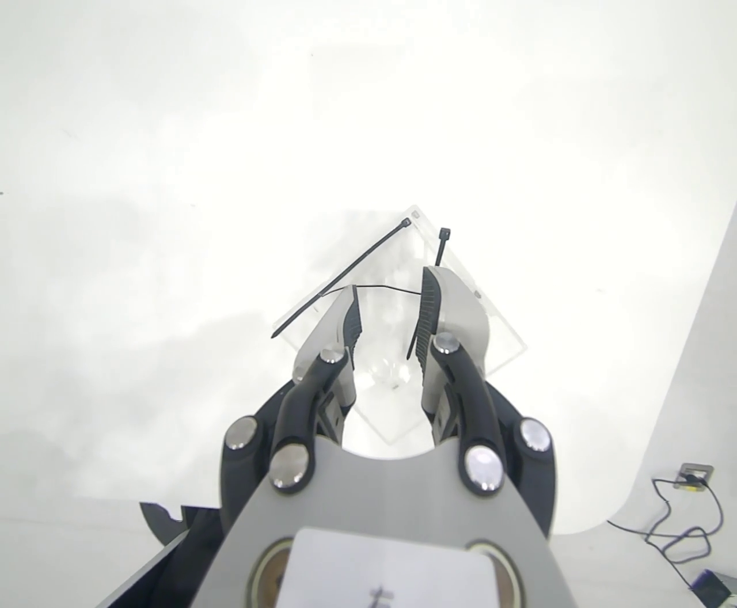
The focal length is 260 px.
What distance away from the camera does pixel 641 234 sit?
15.9 cm

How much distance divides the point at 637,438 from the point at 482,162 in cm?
23.1

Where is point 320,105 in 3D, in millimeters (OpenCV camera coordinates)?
(-39, -100, 143)

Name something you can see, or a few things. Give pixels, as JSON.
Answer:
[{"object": "clear plastic sheet", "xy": [501, 339]}, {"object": "thin black plastic zip tie", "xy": [343, 273]}]

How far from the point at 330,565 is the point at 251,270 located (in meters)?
0.156

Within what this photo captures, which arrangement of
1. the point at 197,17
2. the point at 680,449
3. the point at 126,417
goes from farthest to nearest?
the point at 680,449 → the point at 126,417 → the point at 197,17

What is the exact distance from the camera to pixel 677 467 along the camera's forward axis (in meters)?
1.005

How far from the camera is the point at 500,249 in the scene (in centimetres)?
16.1

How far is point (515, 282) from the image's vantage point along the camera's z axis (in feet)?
0.544

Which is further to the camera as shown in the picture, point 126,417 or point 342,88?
point 126,417

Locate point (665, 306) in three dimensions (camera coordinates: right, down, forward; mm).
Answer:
(181, 14, 169)

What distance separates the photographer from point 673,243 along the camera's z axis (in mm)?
160

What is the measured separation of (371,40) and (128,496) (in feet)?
1.204

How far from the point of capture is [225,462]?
0.209ft

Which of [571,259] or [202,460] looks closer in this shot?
[571,259]

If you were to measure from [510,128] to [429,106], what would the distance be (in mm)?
47

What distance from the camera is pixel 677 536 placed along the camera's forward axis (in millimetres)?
1089

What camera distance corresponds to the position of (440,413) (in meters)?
0.079
